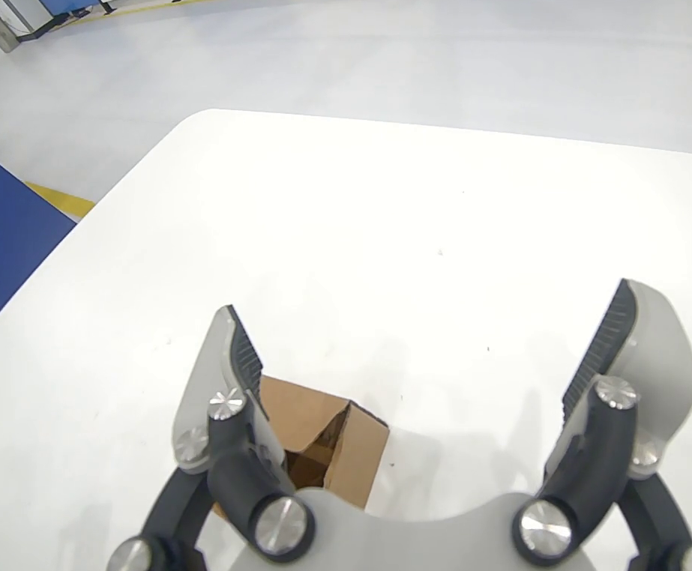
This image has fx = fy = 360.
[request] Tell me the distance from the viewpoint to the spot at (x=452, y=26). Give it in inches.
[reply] about 78.4 in
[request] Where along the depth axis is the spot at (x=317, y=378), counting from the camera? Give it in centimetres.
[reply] about 30.8 cm
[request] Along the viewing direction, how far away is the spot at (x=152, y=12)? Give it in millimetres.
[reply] about 4013 mm
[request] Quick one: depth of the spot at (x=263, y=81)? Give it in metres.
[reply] about 2.259 m
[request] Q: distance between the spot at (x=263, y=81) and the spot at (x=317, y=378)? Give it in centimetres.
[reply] about 239.8 cm
